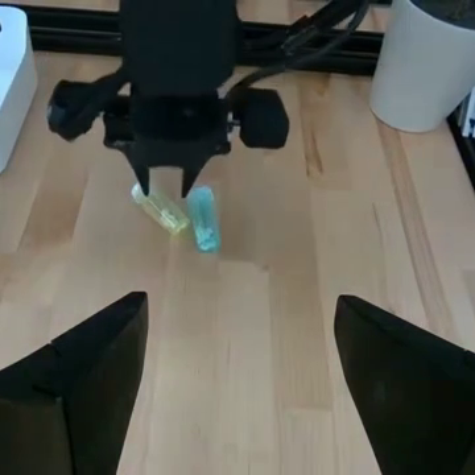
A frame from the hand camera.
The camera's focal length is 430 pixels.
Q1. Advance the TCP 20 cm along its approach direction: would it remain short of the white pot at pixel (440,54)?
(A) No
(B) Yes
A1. B

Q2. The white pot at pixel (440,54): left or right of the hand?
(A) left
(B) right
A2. B

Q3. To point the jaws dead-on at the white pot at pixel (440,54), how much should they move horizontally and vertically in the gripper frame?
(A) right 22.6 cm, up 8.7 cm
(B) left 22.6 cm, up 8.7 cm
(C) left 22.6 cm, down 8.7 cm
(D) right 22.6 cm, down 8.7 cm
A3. A

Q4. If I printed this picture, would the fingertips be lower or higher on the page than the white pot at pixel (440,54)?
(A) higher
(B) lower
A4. B

